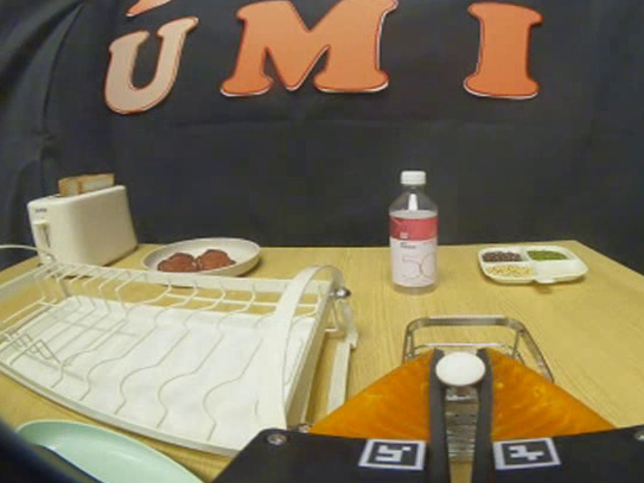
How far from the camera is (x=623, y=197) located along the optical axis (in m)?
0.59

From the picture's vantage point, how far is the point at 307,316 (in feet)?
1.39

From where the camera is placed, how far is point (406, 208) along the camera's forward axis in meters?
0.46

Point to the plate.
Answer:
(113,464)

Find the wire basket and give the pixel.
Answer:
[472, 331]

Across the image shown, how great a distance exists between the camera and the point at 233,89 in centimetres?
72.4

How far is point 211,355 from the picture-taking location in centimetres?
35.5

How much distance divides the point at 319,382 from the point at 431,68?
618mm

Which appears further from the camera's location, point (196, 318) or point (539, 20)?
point (539, 20)

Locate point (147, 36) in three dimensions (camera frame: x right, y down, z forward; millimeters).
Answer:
(-481, -535, 754)

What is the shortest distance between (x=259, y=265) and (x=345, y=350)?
1.148 feet

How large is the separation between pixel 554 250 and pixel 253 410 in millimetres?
514

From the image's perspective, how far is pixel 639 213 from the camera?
582mm

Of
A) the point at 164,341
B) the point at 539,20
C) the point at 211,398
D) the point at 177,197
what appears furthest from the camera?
the point at 177,197

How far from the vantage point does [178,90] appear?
2.481 ft

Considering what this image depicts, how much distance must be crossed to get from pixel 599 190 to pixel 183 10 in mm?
1031

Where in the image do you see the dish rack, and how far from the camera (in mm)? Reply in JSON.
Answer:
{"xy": [154, 348], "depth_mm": 370}

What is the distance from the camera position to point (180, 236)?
32.72 inches

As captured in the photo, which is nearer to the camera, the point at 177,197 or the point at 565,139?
the point at 565,139

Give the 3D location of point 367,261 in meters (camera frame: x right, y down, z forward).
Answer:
(0.072, 0.038, 0.631)
